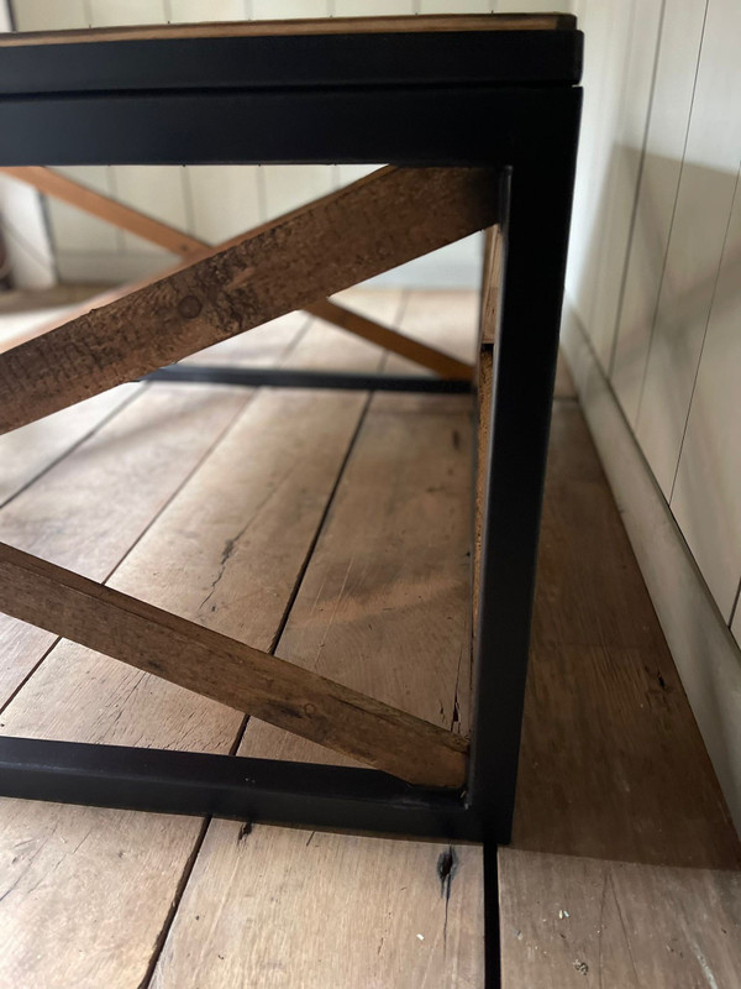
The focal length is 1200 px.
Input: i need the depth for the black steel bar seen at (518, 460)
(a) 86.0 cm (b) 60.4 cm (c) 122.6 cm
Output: b
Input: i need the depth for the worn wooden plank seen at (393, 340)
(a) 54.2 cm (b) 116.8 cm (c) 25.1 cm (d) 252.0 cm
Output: b
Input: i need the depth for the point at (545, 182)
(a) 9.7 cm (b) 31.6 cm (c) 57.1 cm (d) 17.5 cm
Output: c
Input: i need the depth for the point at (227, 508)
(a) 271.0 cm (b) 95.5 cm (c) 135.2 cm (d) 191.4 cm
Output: b
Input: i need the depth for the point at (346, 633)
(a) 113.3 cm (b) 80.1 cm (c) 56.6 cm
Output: b
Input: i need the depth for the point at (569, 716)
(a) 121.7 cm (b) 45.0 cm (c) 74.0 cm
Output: c
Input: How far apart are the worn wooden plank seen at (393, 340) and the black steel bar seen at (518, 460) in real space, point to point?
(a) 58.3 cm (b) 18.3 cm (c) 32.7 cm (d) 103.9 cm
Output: a
